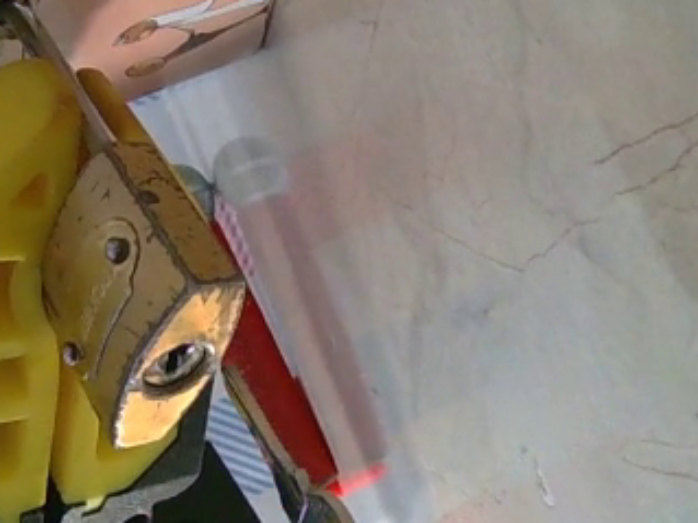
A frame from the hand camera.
Along the camera's viewing axis, the spot at <289, 66> is 22.5 cm out.
The marbled table near <685, 173> lies at roughly 8.5 cm from the camera.
The estimated depth of the spot at <75, 465> from the camera is 12.8 cm.
Between the spot at <388, 29> and the spot at <471, 399>, the nearer to the camera turns out to be the spot at <388, 29>.
The 3D distance between the spot at <510, 202> and the marbled table near <685, 173> comes to 4.4 cm.
Of the spot at <510, 202> and the spot at <208, 482>, the shallower in depth is the spot at <510, 202>.
